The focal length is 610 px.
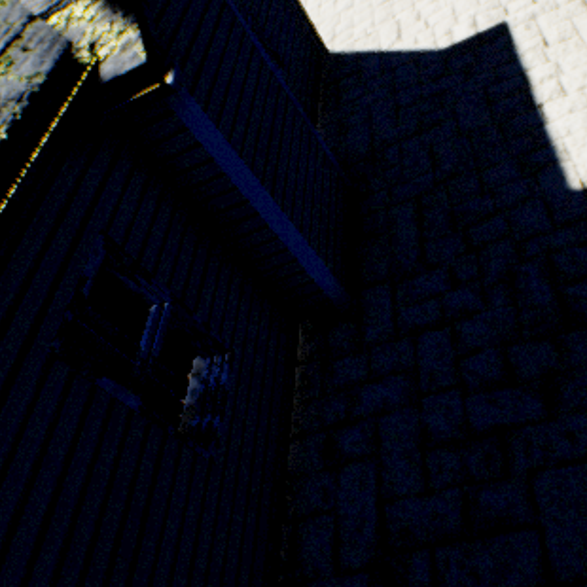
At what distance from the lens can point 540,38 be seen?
7399 mm

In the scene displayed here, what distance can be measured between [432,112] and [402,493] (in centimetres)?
499

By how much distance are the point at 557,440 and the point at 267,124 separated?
3852mm

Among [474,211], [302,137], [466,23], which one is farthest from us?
[466,23]

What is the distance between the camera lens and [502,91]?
7150 mm

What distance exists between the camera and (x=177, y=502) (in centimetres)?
425

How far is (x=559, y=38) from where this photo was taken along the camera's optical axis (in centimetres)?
718

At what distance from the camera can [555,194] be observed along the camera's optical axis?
18.7ft

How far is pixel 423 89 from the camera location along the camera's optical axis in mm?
8131

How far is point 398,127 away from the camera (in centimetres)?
788

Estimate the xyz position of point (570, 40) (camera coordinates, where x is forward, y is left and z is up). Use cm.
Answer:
(704, -350, 318)

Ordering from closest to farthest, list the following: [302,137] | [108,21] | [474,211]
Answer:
[108,21] < [474,211] < [302,137]

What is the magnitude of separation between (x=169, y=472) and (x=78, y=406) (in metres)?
0.84

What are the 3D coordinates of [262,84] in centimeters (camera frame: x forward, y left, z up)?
(610, 28, 214)

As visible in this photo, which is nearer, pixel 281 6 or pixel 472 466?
pixel 472 466

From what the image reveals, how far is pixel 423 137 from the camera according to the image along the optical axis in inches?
294

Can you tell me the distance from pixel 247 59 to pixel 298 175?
1.23 metres

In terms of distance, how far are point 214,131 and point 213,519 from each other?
293cm

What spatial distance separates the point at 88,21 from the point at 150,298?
2021 mm

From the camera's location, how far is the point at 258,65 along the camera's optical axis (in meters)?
6.16

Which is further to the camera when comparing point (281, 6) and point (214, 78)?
point (281, 6)

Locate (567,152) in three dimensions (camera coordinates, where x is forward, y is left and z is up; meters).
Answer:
(5.95, -2.89, 1.49)
